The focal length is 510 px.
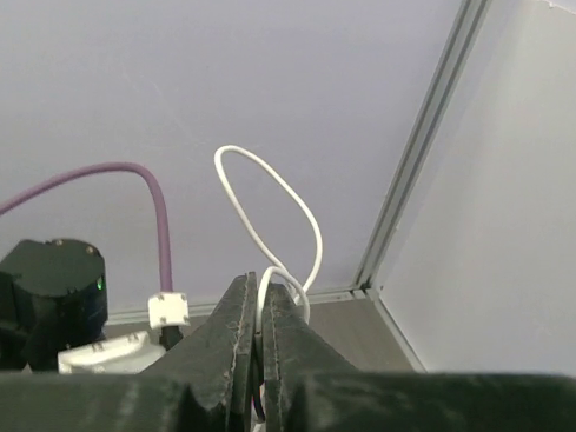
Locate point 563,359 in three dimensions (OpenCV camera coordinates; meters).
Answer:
(0.359, 0.188, 0.667)

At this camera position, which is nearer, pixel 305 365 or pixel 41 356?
pixel 305 365

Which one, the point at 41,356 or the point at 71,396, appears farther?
the point at 41,356

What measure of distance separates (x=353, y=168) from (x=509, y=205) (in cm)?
26.9

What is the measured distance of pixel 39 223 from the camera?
0.772 metres

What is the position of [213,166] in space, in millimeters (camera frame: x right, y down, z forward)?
(-119, -78, 810)

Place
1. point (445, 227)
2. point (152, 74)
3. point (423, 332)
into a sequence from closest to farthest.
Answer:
point (152, 74) → point (445, 227) → point (423, 332)

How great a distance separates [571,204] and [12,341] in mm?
642

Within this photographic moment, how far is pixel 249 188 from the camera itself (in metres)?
0.860

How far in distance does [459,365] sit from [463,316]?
85 mm

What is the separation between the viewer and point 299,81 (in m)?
0.768

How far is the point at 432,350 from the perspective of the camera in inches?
35.66

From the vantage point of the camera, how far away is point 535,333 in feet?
2.318

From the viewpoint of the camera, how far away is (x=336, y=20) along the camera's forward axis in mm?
730

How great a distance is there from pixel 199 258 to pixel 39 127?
355mm

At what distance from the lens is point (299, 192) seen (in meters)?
0.900

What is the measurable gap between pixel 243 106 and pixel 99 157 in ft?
0.735

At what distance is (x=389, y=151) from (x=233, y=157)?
282 mm

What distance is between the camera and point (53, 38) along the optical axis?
624 millimetres

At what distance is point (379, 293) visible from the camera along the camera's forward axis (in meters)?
1.052

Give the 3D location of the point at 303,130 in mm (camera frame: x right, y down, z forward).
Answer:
(24, -137, 823)

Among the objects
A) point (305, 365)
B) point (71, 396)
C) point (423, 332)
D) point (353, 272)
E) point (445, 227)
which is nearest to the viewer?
point (71, 396)

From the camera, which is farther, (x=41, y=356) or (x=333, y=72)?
(x=333, y=72)
